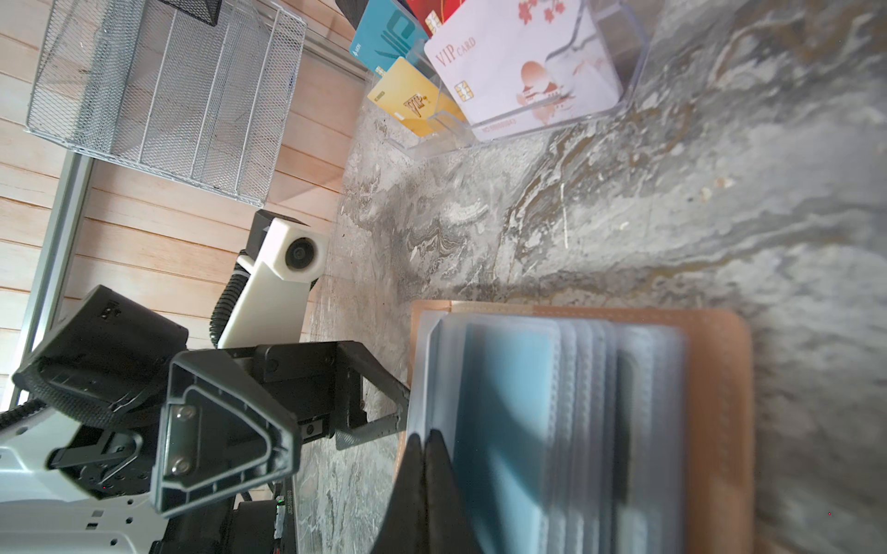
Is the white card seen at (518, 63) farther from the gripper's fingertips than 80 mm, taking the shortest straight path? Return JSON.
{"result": true}
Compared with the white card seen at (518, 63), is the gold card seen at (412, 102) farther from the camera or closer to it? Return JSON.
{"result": "farther"}
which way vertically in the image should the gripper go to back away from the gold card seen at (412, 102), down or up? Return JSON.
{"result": "down"}
